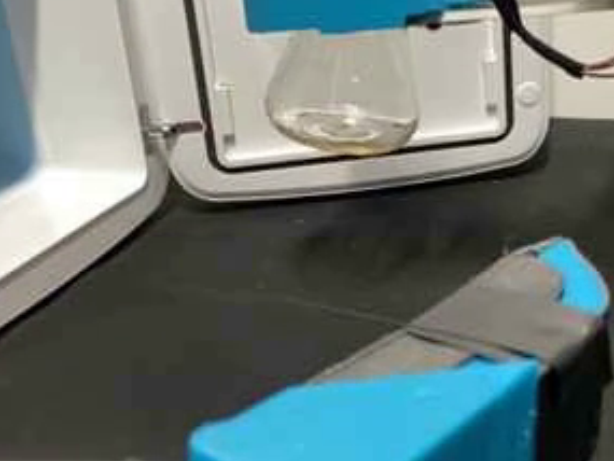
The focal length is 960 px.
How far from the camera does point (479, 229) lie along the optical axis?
1.970ft

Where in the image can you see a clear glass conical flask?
[343,63]

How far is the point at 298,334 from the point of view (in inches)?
19.73

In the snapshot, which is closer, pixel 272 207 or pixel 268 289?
pixel 268 289

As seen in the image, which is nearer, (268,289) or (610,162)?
(268,289)

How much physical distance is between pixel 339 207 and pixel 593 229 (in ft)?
0.577

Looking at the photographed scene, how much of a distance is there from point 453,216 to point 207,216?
0.170 m

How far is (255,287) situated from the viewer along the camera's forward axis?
0.560 metres

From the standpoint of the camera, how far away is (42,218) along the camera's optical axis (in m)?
0.613

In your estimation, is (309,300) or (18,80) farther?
(18,80)

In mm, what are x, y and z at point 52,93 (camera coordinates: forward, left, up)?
(660, 166, 91)

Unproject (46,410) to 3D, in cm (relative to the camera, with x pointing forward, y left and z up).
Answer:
(46.6, 11.7, -8.1)

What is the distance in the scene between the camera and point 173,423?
0.443m

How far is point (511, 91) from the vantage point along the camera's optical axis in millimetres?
662

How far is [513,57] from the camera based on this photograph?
654 mm

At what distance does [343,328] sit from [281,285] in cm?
6.9

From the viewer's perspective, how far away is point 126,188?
0.645 metres

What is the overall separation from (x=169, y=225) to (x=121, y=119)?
7.7cm
